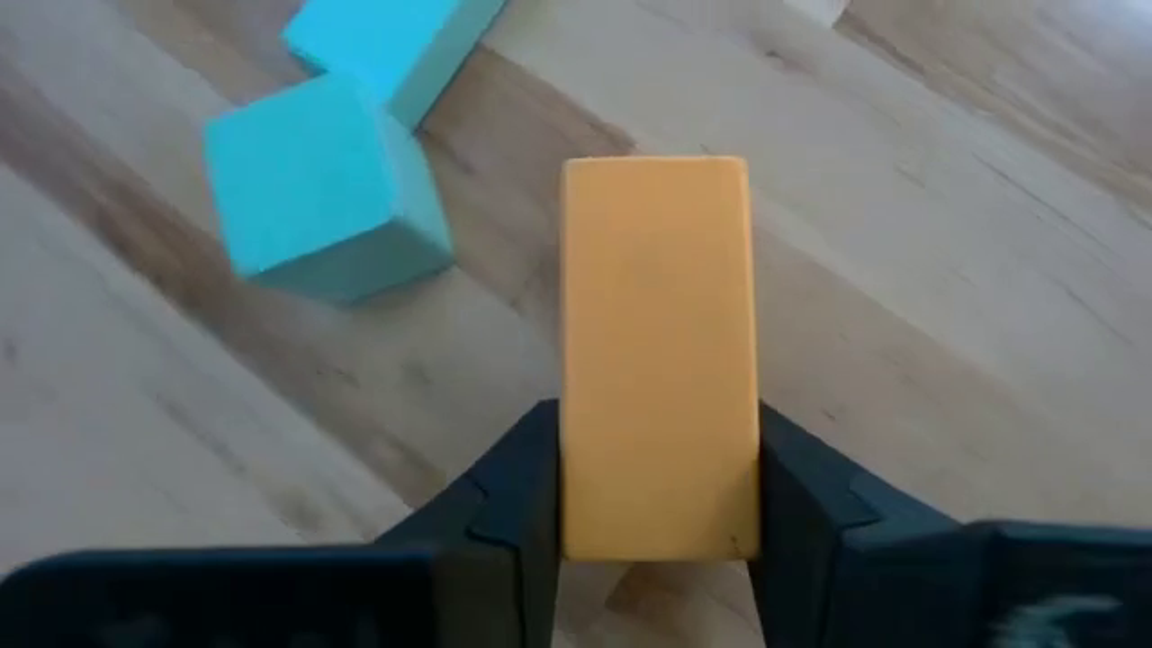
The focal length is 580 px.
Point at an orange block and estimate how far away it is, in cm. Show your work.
Location: (657, 404)
Opposite edges: (660, 159), (660, 558)
Size in pixels = 558 - 159 = 399 px
Real size: about 5.8 cm
Distance = focal length * real size / size in pixels = 580 * 5.8 / 399 = 8.4 cm
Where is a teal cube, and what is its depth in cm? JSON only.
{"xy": [333, 227], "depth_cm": 9.7}
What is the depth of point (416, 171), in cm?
11.6
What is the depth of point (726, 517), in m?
0.081
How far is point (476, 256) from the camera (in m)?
0.127
